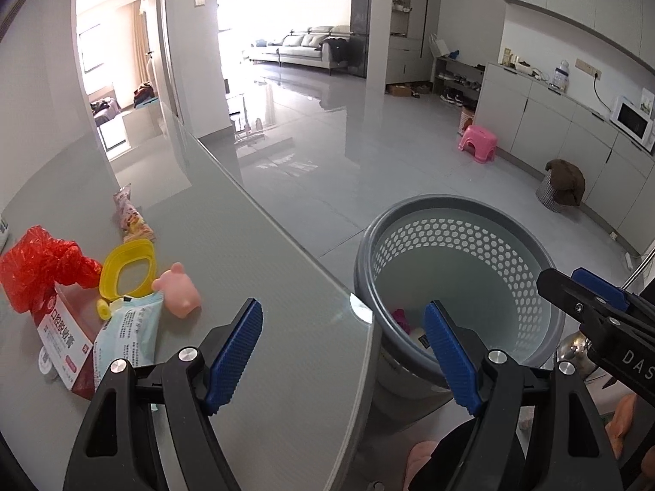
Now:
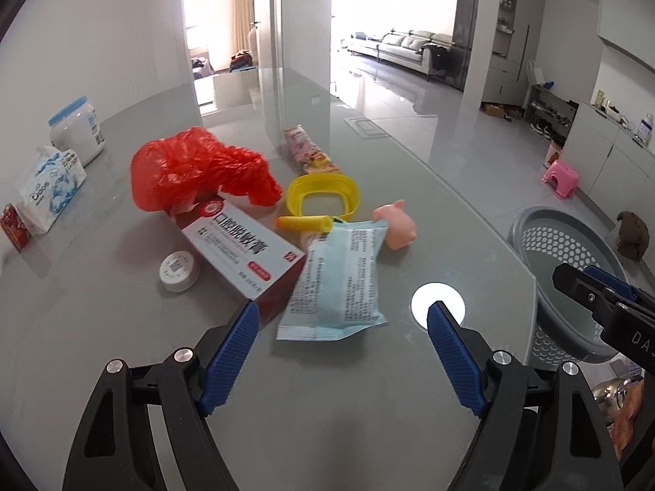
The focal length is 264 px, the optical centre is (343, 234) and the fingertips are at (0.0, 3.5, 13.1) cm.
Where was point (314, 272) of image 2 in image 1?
[98, 363]
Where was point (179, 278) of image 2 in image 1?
[48, 369]
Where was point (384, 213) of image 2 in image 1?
[161, 282]
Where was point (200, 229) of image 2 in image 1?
[44, 326]
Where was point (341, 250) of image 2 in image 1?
[113, 338]
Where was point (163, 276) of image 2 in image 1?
[40, 367]
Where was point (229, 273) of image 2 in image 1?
[58, 367]
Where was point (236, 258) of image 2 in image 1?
[60, 353]
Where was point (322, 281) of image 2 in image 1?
[102, 372]
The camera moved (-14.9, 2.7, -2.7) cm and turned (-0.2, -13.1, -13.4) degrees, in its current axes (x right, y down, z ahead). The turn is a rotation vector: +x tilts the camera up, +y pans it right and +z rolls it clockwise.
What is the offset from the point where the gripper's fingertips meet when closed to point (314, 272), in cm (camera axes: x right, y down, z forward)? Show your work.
Match in image 1: (98, 363)
Lens distortion: too large to triangulate
Depth by eye ~ 17.7 cm
Right of the camera = (x - centre x) * depth / focal length = (314 - 343) * 17.7 / 264 = -1.9 cm
Down from the camera = (y - centre y) * depth / focal length = (272 - 234) * 17.7 / 264 = 2.5 cm
From the fingertips = (right, down, depth) - fingertips = (-1.9, 2.5, 17.7) - (0.0, 3.5, 13.1) = (-1.9, -1.0, 4.6) cm
Between the fingers? no
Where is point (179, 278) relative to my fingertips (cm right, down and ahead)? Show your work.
Match in image 1: (48, 369)
Lens distortion: too large to triangulate
Depth by eye ~ 19.3 cm
Right of the camera ~ -14.1 cm
Down from the camera ~ 3.8 cm
From the fingertips = (right, down, depth) - fingertips = (-14.1, 3.8, 19.3) - (0.0, 3.5, 13.1) = (-14.1, 0.3, 6.2) cm
Between the fingers? no
